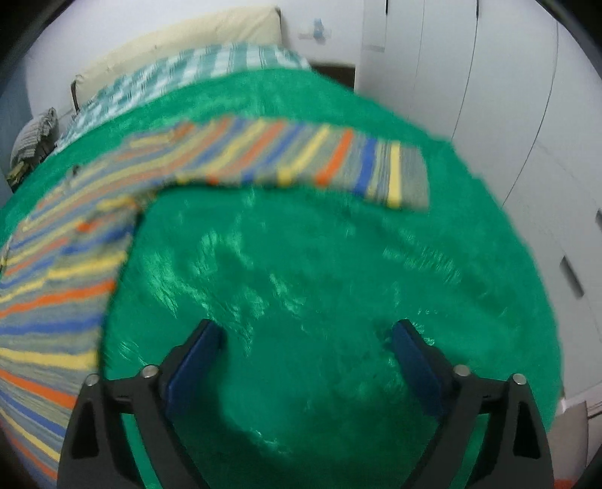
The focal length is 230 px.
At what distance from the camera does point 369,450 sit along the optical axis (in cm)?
8.2

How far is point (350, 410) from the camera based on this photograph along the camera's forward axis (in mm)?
97

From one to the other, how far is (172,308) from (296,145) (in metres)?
0.186

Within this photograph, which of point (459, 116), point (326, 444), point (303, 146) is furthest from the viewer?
point (459, 116)

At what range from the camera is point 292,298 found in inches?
5.49

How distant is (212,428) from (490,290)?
210 mm

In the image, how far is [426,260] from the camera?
151 millimetres

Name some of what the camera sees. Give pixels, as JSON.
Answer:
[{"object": "striped sweater", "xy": [57, 282]}]

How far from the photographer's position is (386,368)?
111 millimetres

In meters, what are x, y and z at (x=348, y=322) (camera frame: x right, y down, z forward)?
(0.027, 0.037, 0.131)

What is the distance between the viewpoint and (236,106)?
36.7 centimetres

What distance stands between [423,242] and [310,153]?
0.129 meters

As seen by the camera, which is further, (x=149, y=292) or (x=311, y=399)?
(x=149, y=292)

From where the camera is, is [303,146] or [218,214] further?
[303,146]

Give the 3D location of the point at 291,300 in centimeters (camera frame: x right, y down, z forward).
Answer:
(-0.6, 2.5, 13.9)

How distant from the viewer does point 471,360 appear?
4.23 inches

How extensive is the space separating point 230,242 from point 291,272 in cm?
4.9

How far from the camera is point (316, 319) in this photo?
0.435 feet
